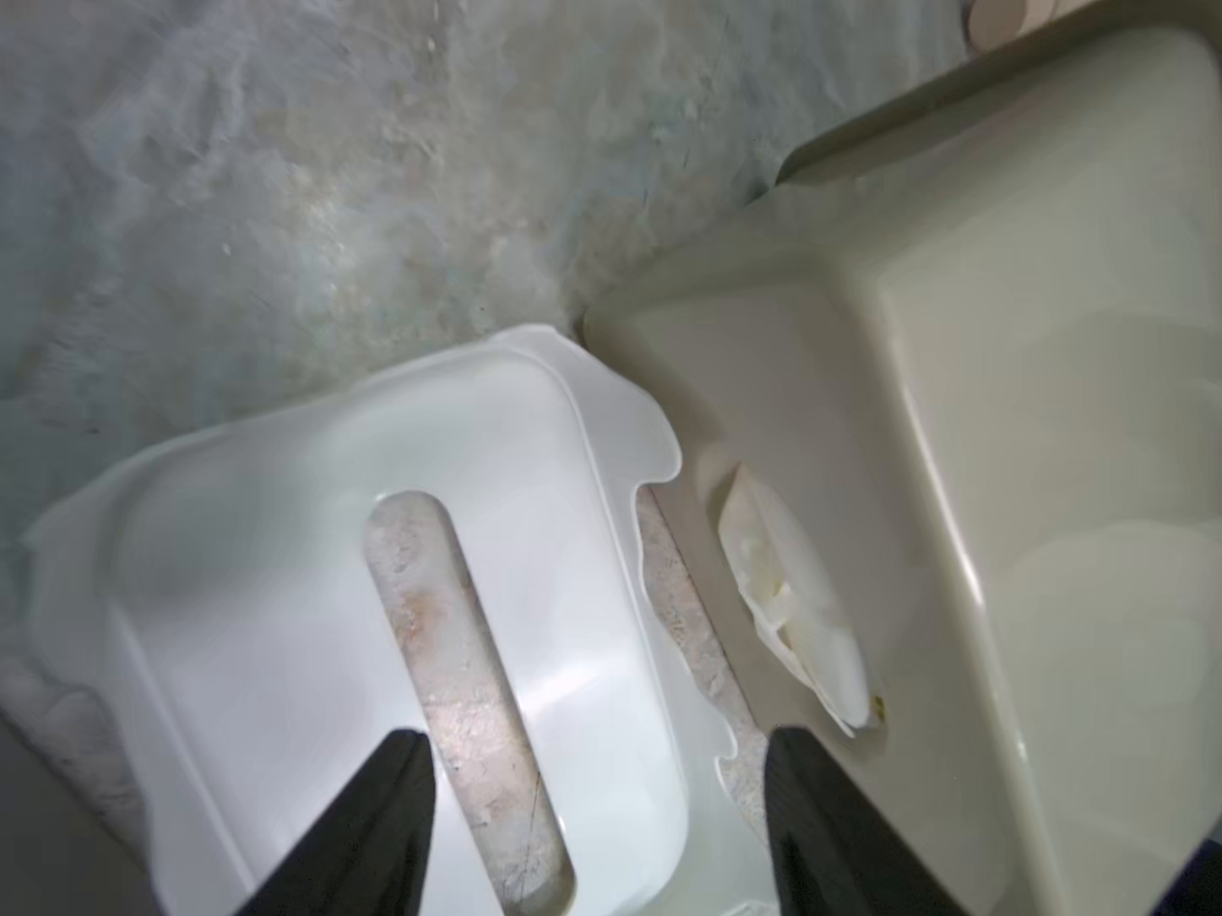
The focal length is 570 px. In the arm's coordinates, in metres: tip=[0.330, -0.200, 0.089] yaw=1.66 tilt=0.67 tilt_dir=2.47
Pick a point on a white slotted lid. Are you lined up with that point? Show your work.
White slotted lid: pixel (289, 550)
Spot straight below the gripper: (472, 627)
Offset right in the image ≈ -0.045 m
Offset up in the image ≈ 0.024 m
Image right, in the arm's axes = (cos(yaw), sin(yaw)) = (cos(1.66), sin(1.66)) = (-0.089, 0.996)
Image up, in the arm's axes = (-sin(yaw), cos(yaw)) = (-0.996, -0.089)
Move = offset right × image right + offset up × image up = -0.045 × (-0.089, 0.996) + 0.024 × (-0.996, -0.089) = (-0.020, -0.047) m
Target = tip + move = (0.330, -0.200) + (-0.020, -0.047) = (0.310, -0.247) m
Distance to move = √((-0.020)² + (-0.047)²) = 0.051 m
Lined up (within 0.02 m)? 0.051 ≥ 0.02, so no
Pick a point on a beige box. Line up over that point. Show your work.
Beige box: pixel (1028, 445)
Spot straight below the gripper: (472, 627)
Offset right in the image ≈ 0.069 m
Offset up in the image ≈ 0.048 m
Image right, in the arm's axes = (cos(yaw), sin(yaw)) = (cos(1.66), sin(1.66)) = (-0.089, 0.996)
Image up, in the arm's axes = (-sin(yaw), cos(yaw)) = (-0.996, -0.089)
Move = offset right × image right + offset up × image up = 0.069 × (-0.089, 0.996) + 0.048 × (-0.996, -0.089) = (-0.054, 0.064) m
Target = tip + move = (0.330, -0.200) + (-0.054, 0.064) = (0.276, -0.136) m
Distance to move = √((-0.054)² + 0.064²) = 0.084 m
Lined up before the move (within 0.02 m)? 0.084 ≥ 0.02, so no
